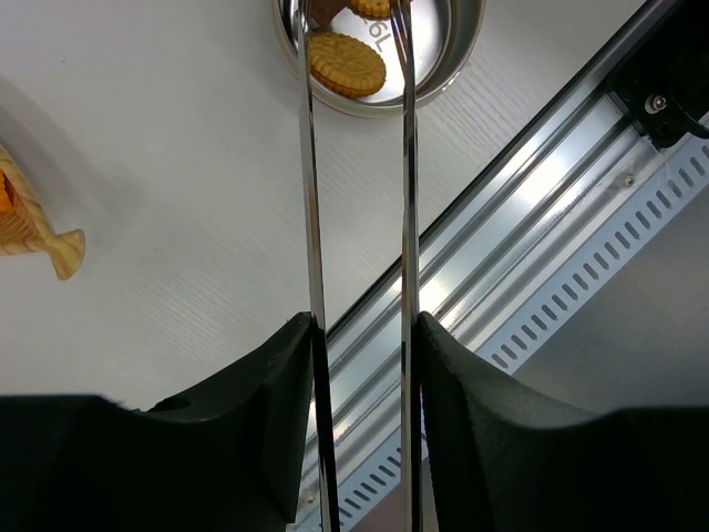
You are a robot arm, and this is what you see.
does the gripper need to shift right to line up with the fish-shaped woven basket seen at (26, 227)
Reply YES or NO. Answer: NO
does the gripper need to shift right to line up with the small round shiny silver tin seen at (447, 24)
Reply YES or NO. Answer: YES
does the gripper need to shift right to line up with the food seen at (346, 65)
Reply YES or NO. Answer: NO
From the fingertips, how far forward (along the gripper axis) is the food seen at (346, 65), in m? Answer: Roughly 0.16 metres ahead of the tips.
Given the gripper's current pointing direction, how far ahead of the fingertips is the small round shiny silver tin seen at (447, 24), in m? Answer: Roughly 0.20 metres.
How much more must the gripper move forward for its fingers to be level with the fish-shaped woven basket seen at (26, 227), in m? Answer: About 0.10 metres, forward only.
